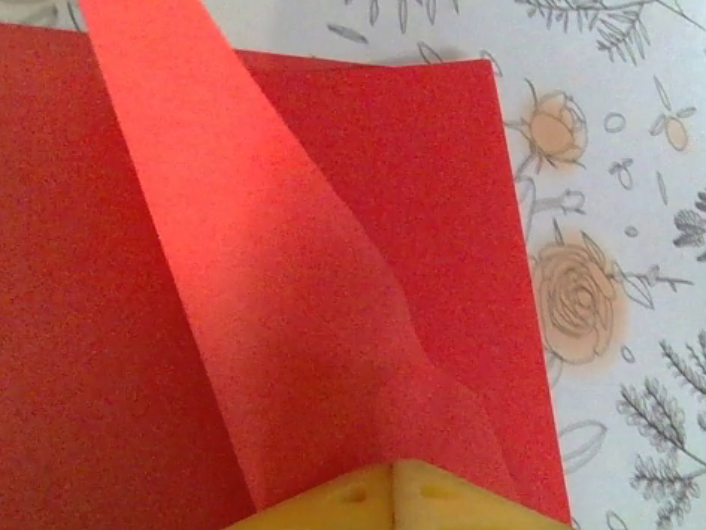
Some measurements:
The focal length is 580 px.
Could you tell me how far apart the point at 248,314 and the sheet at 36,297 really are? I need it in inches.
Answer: Roughly 1.1 inches
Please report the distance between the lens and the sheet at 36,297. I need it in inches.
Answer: Roughly 3.0 inches
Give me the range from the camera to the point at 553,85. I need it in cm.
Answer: Roughly 13.3 centimetres
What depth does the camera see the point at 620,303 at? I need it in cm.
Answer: Roughly 13.2 centimetres
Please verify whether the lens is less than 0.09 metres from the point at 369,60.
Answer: No
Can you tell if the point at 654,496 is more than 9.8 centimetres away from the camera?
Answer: Yes
